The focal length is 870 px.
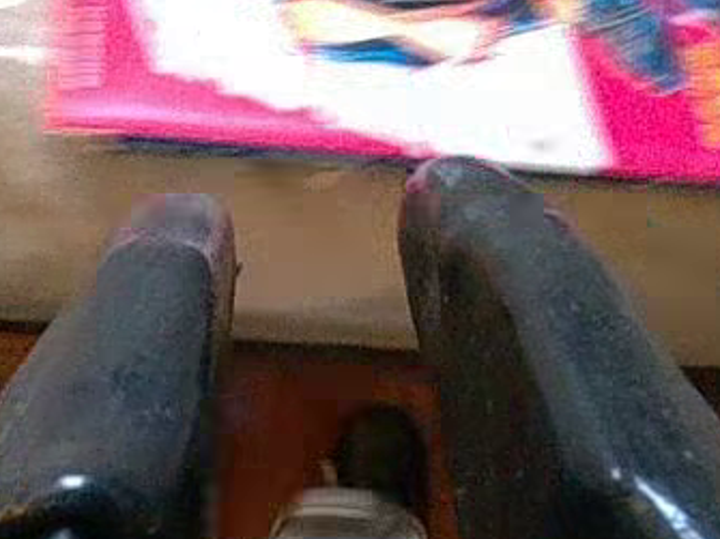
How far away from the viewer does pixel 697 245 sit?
0.882 ft

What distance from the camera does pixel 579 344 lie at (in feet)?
0.211

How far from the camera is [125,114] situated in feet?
0.829

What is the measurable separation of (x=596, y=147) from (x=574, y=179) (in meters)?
0.011

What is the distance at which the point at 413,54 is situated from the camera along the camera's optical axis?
10.25 inches

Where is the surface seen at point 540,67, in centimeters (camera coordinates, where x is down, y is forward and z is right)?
(-5.9, 26.1, 5.2)

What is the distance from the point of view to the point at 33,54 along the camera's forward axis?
25.7 cm

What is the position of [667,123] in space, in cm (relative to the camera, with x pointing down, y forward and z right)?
(-4.2, 26.1, 8.9)

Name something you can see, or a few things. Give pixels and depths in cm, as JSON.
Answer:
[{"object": "magazine", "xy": [433, 7], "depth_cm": 26.2}]

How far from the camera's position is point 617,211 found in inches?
10.37

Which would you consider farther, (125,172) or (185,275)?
(125,172)

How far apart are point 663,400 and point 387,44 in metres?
0.212

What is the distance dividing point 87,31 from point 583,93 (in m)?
0.149

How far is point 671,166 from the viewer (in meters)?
0.260

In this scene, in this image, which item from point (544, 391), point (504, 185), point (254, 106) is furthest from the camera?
point (254, 106)

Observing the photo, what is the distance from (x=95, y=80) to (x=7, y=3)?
0.123 feet

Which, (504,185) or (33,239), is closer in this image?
(504,185)

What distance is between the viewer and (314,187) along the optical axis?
26.7cm
